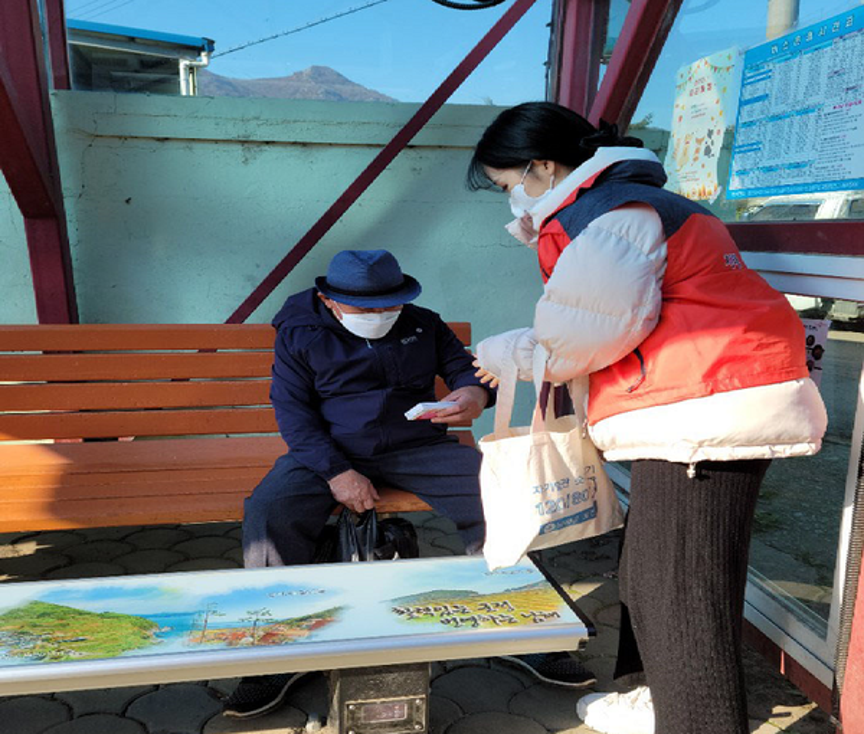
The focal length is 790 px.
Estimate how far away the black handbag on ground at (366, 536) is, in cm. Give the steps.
Endpoints: (318, 540), (417, 536)
True size ≈ 32.1 cm
Size in the image = √((417 - 318)² + (540 - 536)²) = 99 px
Depth = focal length · true size / size in the image = 790 · 32.1 / 99 = 256.2 cm
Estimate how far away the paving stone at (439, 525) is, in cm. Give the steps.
Endpoints: (423, 523), (455, 528)
True size ≈ 15.9 cm
Size in the image = √((455 - 423)² + (528 - 523)²) = 32 px
Depth = focal length · true size / size in the image = 790 · 15.9 / 32 = 392.5 cm
